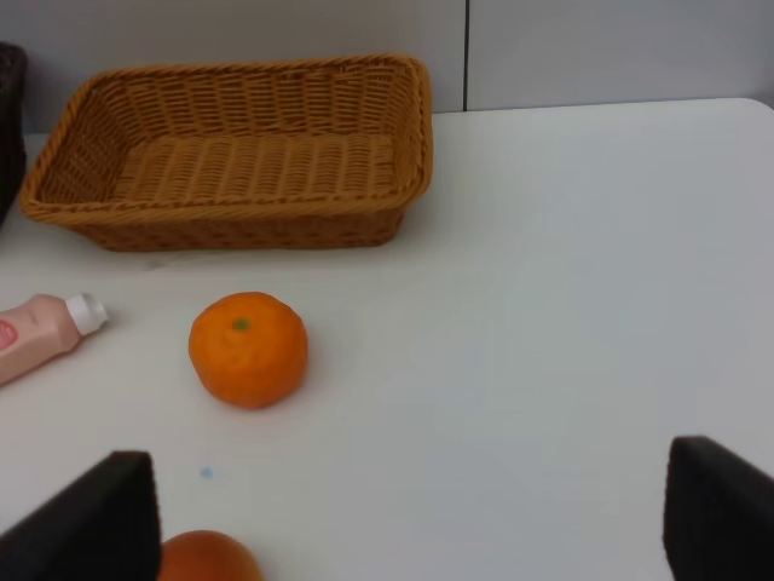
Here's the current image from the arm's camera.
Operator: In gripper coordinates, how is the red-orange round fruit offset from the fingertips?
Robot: left: 8.7 centimetres; down: 16.5 centimetres; forward: 16.8 centimetres
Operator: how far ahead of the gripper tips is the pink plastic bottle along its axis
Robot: 32.5 centimetres
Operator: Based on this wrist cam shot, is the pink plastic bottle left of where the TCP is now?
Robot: yes
